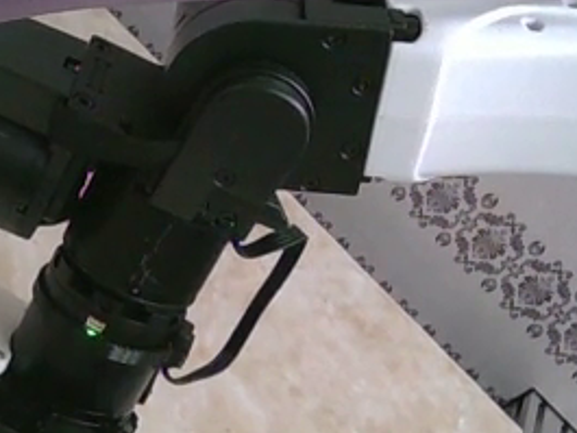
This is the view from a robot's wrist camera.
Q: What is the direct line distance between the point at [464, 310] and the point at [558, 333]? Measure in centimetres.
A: 8.5 cm
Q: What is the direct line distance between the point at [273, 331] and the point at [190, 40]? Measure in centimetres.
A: 39.9 cm
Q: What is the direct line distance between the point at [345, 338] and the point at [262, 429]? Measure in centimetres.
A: 15.4 cm
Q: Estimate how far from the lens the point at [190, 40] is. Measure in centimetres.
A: 25.1 cm
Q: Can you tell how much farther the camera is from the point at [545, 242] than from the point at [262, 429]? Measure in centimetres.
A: 24.0 cm
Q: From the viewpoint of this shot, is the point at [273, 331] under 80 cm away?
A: yep
